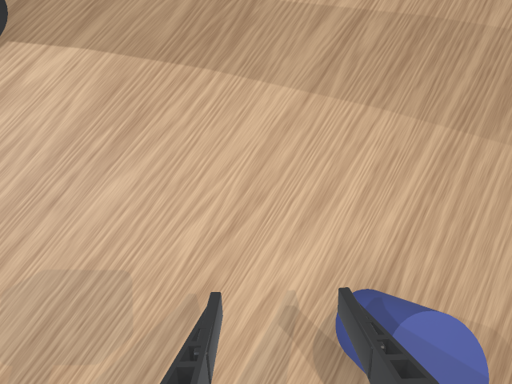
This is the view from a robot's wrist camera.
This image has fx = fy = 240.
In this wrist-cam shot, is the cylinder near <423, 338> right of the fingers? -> Yep.
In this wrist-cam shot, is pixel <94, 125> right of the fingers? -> Nope.
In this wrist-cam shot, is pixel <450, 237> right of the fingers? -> Yep.
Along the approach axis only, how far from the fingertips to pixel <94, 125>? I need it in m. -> Approximately 0.088 m.
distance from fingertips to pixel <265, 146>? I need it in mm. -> Approximately 120 mm.
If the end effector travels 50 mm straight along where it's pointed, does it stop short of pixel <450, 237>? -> Yep.
